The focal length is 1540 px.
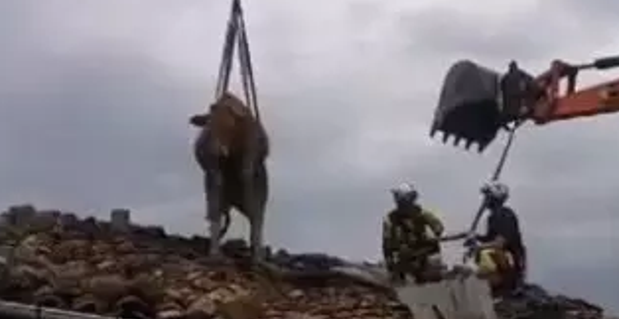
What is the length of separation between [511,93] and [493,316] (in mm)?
4134

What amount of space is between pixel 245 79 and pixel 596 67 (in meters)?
3.42

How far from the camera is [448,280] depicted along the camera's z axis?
1067 cm

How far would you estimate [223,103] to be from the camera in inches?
472

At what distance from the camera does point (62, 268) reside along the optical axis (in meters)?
8.88

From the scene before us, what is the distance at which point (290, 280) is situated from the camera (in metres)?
11.3

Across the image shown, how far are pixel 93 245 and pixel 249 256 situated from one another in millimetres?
1554

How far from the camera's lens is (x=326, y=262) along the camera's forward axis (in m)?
12.7

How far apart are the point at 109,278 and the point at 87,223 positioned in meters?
4.59

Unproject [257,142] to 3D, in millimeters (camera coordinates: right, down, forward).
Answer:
(-413, -132, 12174)

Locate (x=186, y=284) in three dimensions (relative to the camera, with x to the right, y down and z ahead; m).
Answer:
(-0.73, 0.74, 9.16)

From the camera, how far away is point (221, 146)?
11.9m

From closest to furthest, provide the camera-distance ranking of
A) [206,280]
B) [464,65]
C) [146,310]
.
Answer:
[146,310]
[206,280]
[464,65]

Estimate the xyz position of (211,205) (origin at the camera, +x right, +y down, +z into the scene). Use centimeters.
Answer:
(-76, 36, 1205)

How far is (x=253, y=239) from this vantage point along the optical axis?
1222cm

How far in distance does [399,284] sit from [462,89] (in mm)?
3153

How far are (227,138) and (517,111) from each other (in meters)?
3.39

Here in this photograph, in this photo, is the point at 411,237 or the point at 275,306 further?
the point at 411,237

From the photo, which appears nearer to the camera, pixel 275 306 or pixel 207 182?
pixel 275 306

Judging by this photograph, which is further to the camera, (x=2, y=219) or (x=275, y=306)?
(x=2, y=219)

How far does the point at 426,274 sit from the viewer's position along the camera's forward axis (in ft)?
37.2

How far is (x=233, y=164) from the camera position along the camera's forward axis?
12.1 metres

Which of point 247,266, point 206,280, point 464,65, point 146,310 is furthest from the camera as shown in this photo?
point 464,65
